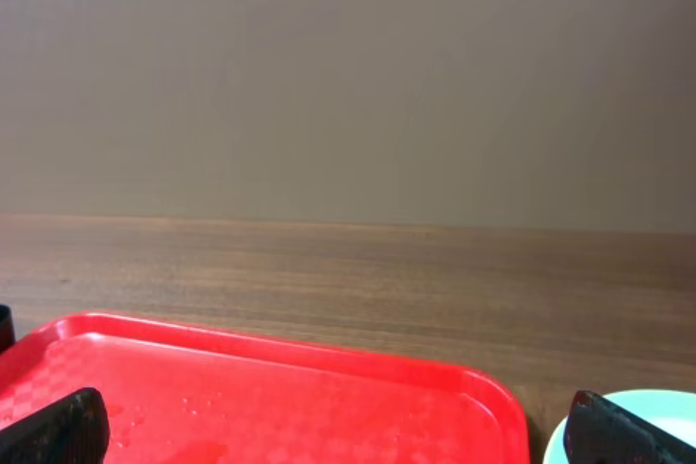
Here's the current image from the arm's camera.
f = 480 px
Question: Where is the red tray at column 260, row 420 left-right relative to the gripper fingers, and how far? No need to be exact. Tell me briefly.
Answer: 5 cm left, roughly.

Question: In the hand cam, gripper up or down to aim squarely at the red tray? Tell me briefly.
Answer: Down in the wrist-cam view.

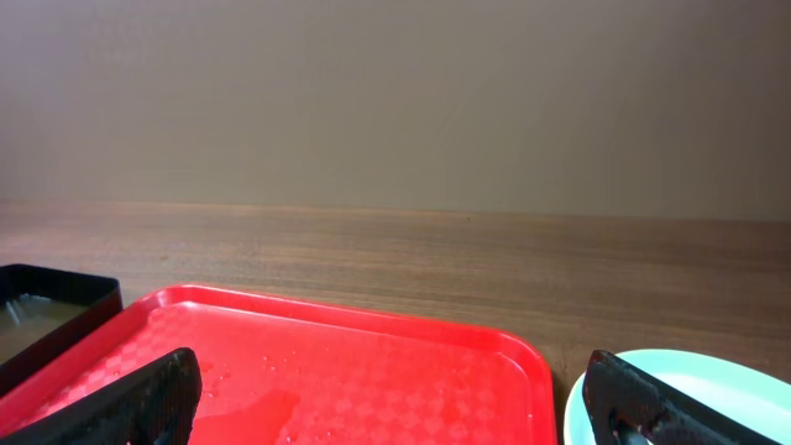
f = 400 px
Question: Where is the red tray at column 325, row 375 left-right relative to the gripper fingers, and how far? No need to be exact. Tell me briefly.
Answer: 6 cm left, roughly.

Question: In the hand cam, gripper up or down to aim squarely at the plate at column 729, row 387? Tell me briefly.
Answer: Down in the wrist-cam view.

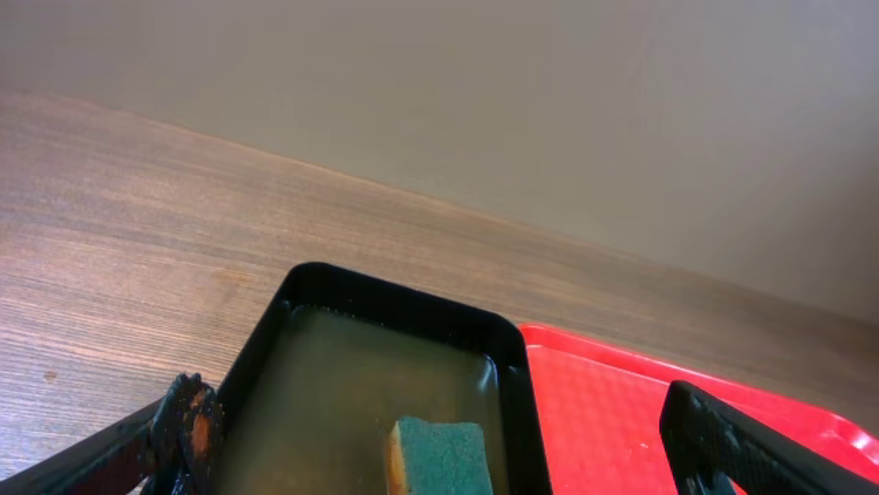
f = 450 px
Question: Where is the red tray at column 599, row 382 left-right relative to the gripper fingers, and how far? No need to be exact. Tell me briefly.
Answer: 14 cm right, roughly.

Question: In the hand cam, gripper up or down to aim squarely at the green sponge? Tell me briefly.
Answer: Down in the wrist-cam view.

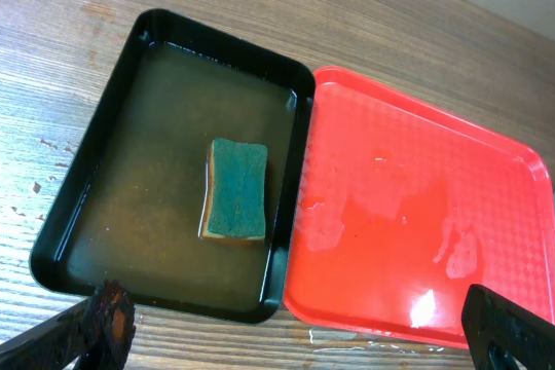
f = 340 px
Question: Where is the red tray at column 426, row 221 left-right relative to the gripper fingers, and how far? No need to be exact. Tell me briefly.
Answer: 16 cm right, roughly.

